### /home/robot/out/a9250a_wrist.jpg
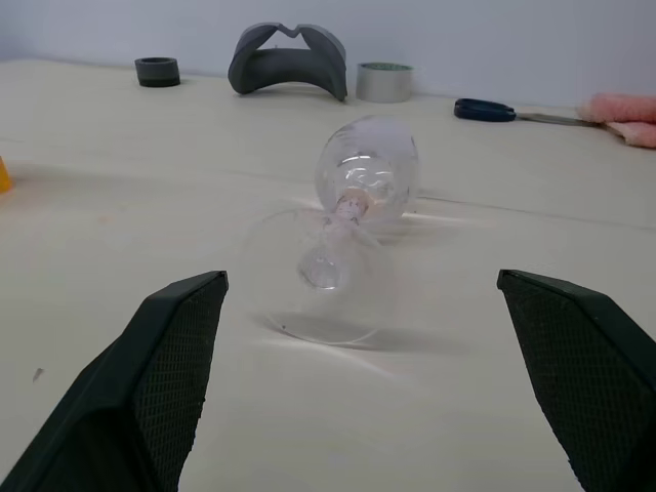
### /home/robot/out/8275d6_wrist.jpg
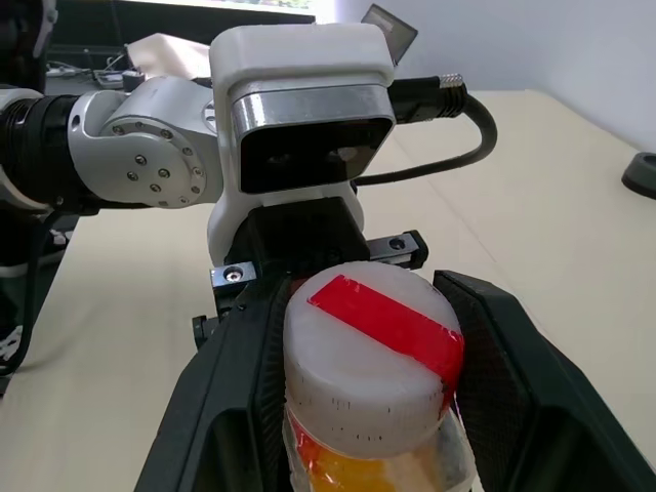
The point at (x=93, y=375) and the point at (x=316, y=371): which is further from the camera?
the point at (x=93, y=375)

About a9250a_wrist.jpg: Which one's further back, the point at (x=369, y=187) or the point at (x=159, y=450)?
the point at (x=369, y=187)

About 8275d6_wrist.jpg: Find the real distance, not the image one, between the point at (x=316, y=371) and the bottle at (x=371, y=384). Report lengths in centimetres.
1.1 centimeters

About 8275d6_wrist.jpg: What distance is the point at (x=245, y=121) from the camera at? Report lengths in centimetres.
9.0 centimeters

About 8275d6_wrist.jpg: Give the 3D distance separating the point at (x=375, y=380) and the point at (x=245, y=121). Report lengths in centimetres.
6.1 centimeters

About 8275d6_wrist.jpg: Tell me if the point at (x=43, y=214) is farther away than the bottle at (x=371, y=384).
yes

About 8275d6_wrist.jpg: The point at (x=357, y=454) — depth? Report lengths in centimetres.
8.0 centimeters

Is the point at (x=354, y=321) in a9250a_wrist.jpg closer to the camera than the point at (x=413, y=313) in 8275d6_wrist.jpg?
no

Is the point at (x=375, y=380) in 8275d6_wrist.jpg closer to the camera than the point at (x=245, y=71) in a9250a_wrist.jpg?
yes

